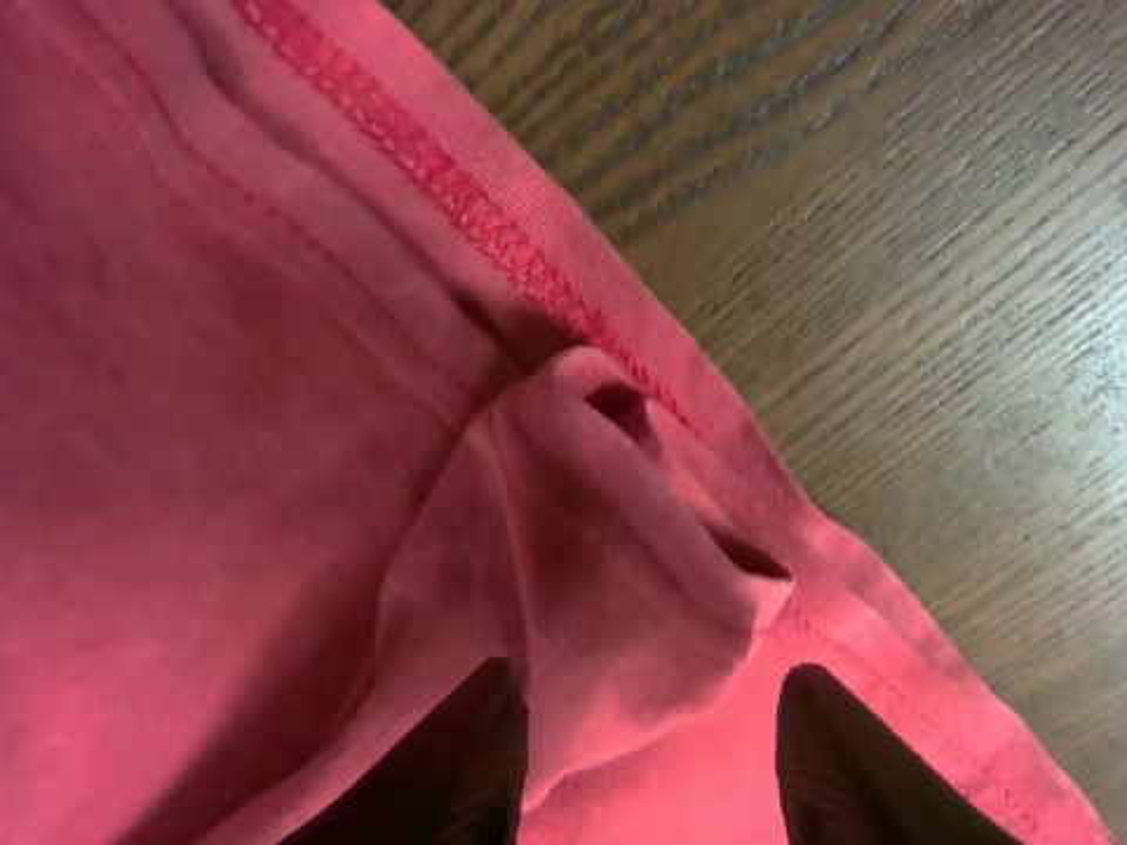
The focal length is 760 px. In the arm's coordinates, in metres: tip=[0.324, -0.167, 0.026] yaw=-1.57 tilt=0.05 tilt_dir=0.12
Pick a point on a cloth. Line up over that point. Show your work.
Cloth: at (336, 449)
Going straight down, the gripper lands at: (651, 586)
Offset right in the image ≈ -0.050 m
Offset up in the image ≈ 0.018 m
Image right, in the arm's axes = (cos(yaw), sin(yaw)) = (cos(-1.57), sin(-1.57)) = (0.001, -1.000)
Image up, in the arm's axes = (-sin(yaw), cos(yaw)) = (1.000, 0.001)
Move = offset right × image right + offset up × image up = -0.050 × (0.001, -1.000) + 0.018 × (1.000, 0.001) = (0.018, 0.050) m
Goal = tip + move = (0.324, -0.167) + (0.018, 0.050) = (0.342, -0.117) m
Length of the move = √(0.018² + 0.050²) = 0.053 m
Lined up already (within 0.02 m)? 0.053 ≥ 0.02, so no
